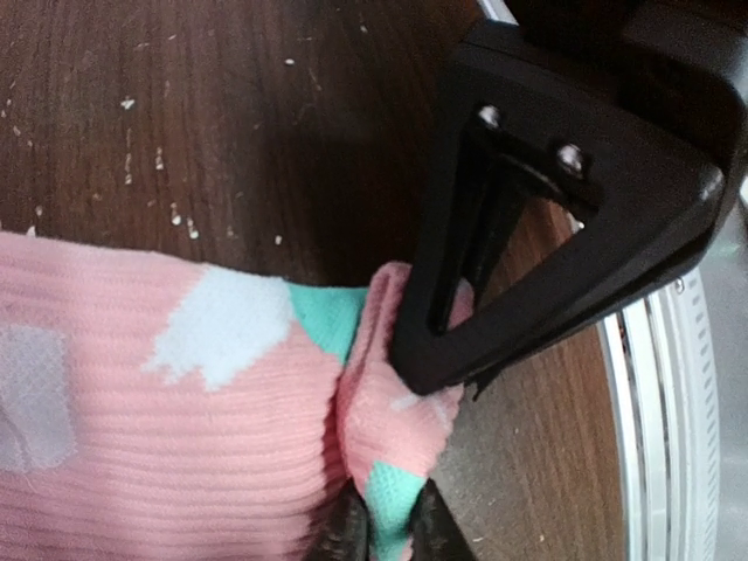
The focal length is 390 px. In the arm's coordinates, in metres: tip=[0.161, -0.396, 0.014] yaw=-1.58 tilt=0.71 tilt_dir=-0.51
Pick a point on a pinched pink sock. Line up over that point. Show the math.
Pinched pink sock: pixel (175, 427)
Spot straight below the gripper: (374, 485)
Gap right in the picture ≈ -0.052 m
Gap up in the picture ≈ 0.020 m
Picture right, in the arm's axes = (cos(yaw), sin(yaw)) = (cos(-1.58), sin(-1.58)) = (-0.009, -1.000)
Picture up, in the arm's axes = (-sin(yaw), cos(yaw)) = (1.000, -0.009)
Move = gap right × picture right + gap up × picture up = -0.052 × (-0.009, -1.000) + 0.020 × (1.000, -0.009) = (0.020, 0.052) m
Target = tip + move = (0.161, -0.396) + (0.020, 0.052) = (0.181, -0.344) m
Distance to move = √(0.020² + 0.052²) = 0.056 m
Lined up already (within 0.02 m)? 0.056 ≥ 0.02, so no
